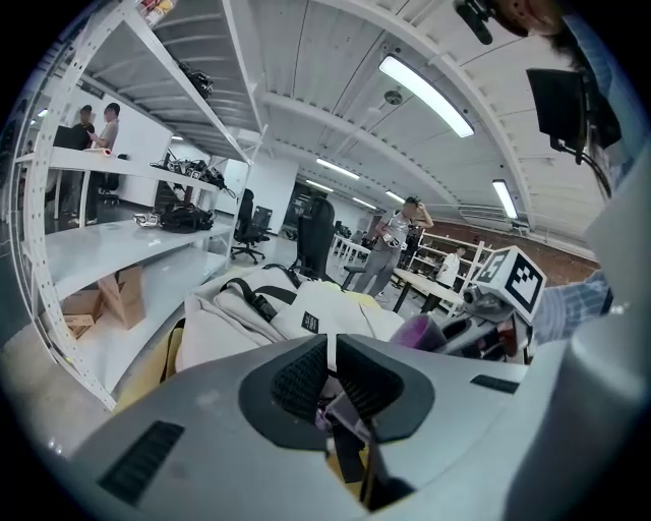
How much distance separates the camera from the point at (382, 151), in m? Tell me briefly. It's roughly 2.51 metres from the lens.
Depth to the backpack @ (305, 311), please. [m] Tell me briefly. The backpack @ (305, 311) sits about 0.26 metres away.
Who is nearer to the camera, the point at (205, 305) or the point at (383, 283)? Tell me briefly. The point at (205, 305) is closest.
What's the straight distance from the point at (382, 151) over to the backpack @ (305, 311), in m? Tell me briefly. Roughly 3.31 metres in a straight line.
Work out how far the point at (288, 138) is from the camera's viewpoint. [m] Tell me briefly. It's about 3.45 metres away.
